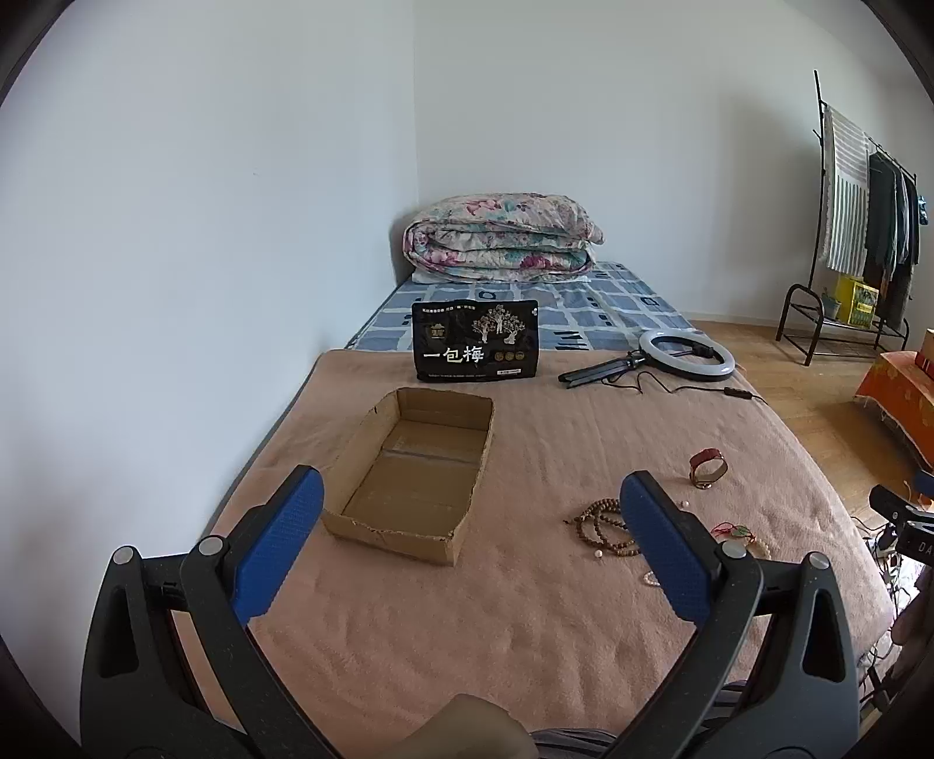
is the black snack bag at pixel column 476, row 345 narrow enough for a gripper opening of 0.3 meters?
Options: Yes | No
Yes
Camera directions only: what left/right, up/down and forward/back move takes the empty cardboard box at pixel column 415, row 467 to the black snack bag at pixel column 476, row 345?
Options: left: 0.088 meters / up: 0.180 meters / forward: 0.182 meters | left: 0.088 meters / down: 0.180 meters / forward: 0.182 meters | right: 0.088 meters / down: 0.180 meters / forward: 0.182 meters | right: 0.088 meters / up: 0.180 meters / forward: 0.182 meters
right: 0.088 meters / up: 0.180 meters / forward: 0.182 meters
